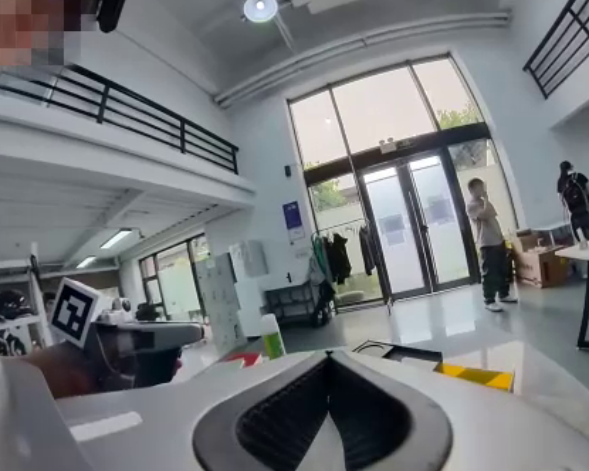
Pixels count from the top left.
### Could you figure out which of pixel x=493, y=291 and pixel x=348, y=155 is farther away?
That's pixel x=348, y=155.

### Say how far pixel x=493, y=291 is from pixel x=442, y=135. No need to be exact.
I'd say 271 cm.

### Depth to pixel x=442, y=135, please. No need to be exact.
Maybe 298 cm.

